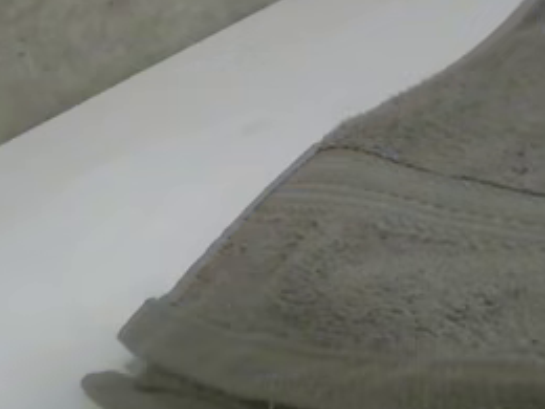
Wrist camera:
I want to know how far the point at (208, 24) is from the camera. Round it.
70 cm
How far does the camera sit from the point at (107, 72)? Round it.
66 cm
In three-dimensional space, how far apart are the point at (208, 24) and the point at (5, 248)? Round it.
31 cm
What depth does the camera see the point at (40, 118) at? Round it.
64 cm
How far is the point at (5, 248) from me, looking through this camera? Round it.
46 cm
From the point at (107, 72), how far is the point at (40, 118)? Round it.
7 cm
